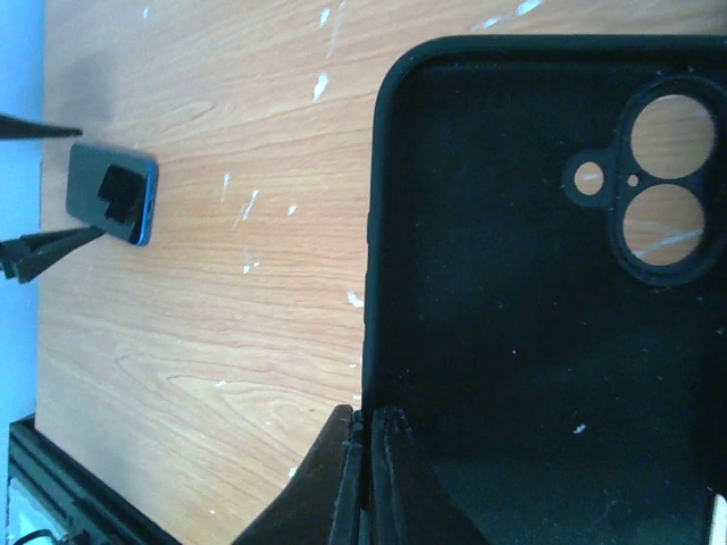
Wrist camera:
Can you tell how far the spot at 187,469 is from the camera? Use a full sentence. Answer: Seen from the camera, the spot at 187,469 lies at a depth of 32.7 cm.
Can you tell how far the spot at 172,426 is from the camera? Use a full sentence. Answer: Seen from the camera, the spot at 172,426 lies at a depth of 34.0 cm.
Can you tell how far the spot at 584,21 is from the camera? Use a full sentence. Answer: Seen from the camera, the spot at 584,21 lies at a depth of 16.8 cm.
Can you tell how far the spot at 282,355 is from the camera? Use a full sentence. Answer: Seen from the camera, the spot at 282,355 lies at a depth of 26.7 cm.
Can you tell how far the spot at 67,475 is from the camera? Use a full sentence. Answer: Seen from the camera, the spot at 67,475 lies at a depth of 45.3 cm.
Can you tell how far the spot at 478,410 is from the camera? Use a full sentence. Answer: Seen from the camera, the spot at 478,410 lies at a depth of 10.7 cm.
